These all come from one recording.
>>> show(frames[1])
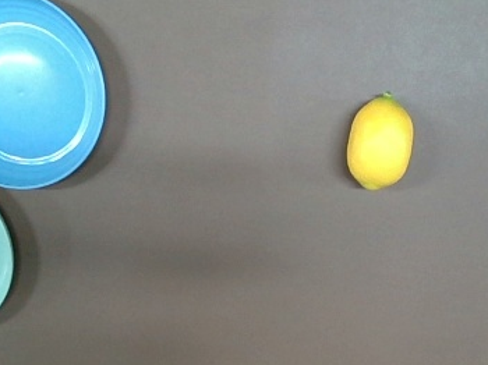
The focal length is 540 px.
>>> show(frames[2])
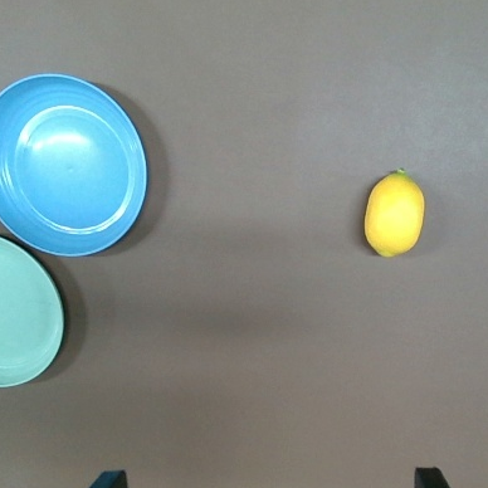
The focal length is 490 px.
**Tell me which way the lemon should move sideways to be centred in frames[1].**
left

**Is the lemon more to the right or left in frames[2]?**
right

